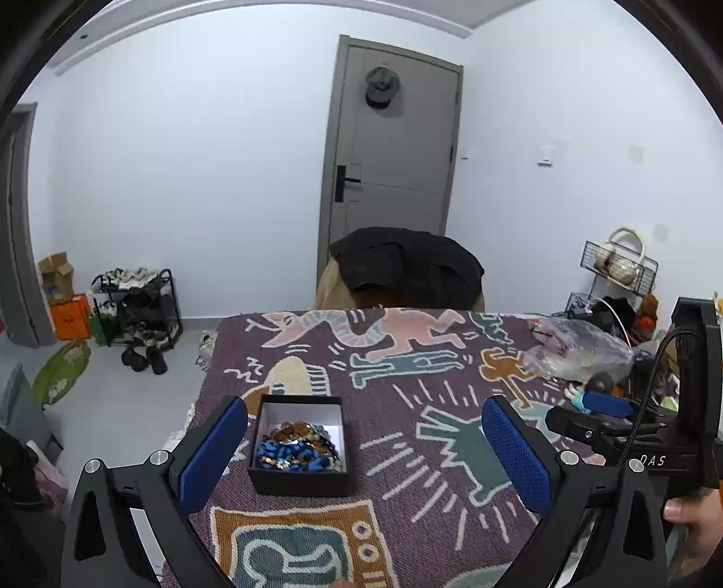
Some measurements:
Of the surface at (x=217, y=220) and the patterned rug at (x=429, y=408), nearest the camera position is the patterned rug at (x=429, y=408).
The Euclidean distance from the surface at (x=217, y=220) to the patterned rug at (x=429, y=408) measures 5 feet.
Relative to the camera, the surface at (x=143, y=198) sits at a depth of 4 feet.
